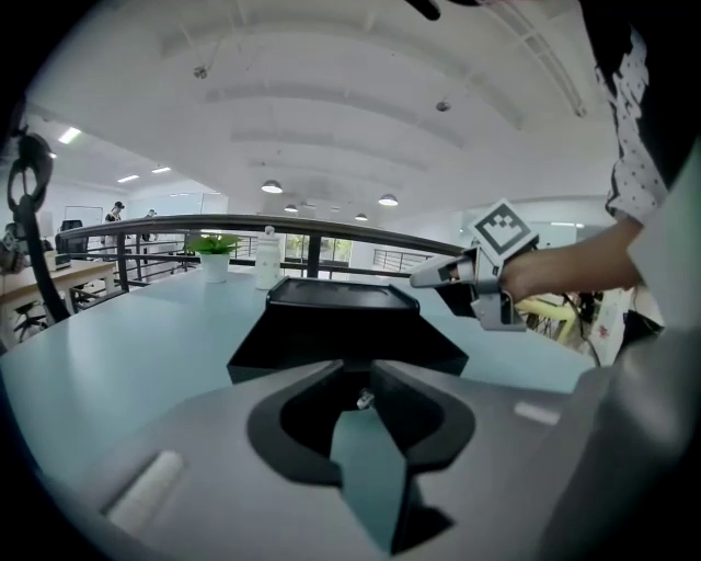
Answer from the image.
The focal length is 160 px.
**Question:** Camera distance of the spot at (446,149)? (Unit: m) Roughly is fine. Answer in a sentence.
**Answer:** Seen from the camera, the spot at (446,149) lies at a depth of 3.26 m.

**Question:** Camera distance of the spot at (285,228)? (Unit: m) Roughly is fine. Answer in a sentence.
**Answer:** Seen from the camera, the spot at (285,228) lies at a depth of 0.77 m.

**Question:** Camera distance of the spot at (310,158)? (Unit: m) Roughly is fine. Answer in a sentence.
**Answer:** Seen from the camera, the spot at (310,158) lies at a depth of 4.24 m.

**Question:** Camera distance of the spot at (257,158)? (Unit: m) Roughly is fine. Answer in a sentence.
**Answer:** Seen from the camera, the spot at (257,158) lies at a depth of 3.94 m.

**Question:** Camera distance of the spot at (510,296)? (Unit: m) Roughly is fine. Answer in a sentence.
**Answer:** Seen from the camera, the spot at (510,296) lies at a depth of 0.16 m.

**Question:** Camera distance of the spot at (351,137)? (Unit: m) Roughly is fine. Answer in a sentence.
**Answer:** Seen from the camera, the spot at (351,137) lies at a depth of 3.40 m.

